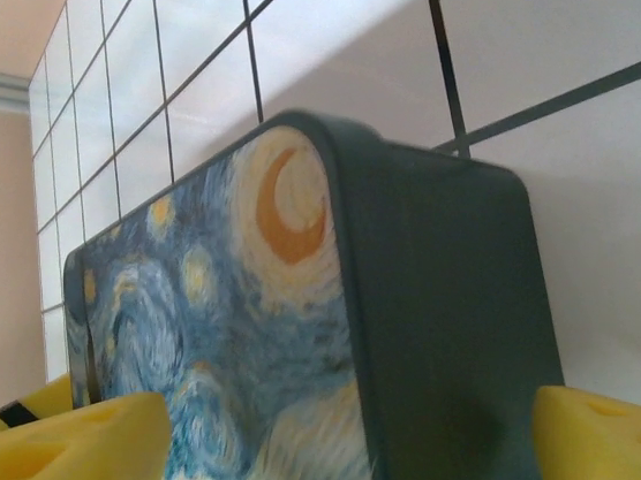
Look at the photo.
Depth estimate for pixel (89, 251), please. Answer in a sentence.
The range from the camera to pixel (89, 251) is 0.17 m.
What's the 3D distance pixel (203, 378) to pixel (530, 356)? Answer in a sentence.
Going straight from pixel (203, 378) to pixel (530, 356) covers 0.08 m.
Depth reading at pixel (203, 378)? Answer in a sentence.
The image puts pixel (203, 378) at a depth of 0.11 m.
